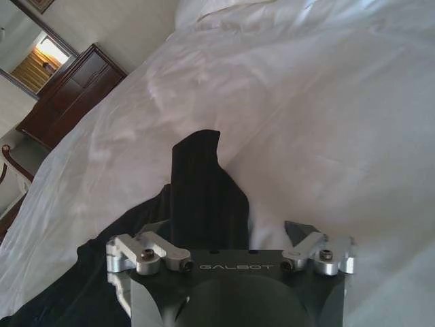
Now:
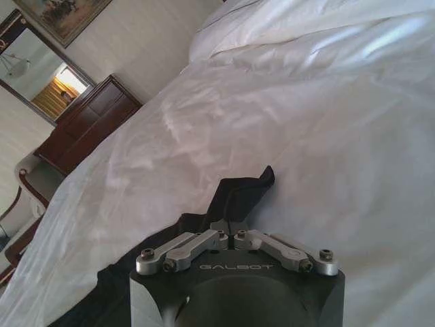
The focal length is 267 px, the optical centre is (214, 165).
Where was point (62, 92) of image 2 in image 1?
[43, 64]
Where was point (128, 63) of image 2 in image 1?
[112, 31]
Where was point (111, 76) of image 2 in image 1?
[94, 45]
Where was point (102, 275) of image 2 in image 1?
[82, 251]
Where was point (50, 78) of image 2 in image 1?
[30, 48]
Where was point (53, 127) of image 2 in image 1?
[35, 101]
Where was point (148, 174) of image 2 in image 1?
[130, 145]
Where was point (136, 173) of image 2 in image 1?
[119, 145]
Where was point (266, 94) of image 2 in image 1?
[255, 55]
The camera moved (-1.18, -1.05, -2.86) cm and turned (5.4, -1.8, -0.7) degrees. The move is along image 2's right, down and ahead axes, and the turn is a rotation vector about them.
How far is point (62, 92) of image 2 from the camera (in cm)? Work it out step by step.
In image 1: (43, 64)
Lens distortion: small
With the camera's turn undone = (43, 64) rotated by (-5.4, 1.8, 0.7) degrees = (61, 92)
Parallax in x = 61 - 62 = -1 px, too small to triangulate
Depth by eye ≈ 293.3 cm
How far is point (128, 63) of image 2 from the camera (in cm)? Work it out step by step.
In image 1: (112, 31)
Lens distortion: small
With the camera's turn undone = (112, 31) rotated by (-5.4, 1.8, 0.7) degrees = (127, 61)
Parallax in y = 61 - 63 = -2 px, too small to triangulate
Depth by eye ≈ 304.5 cm
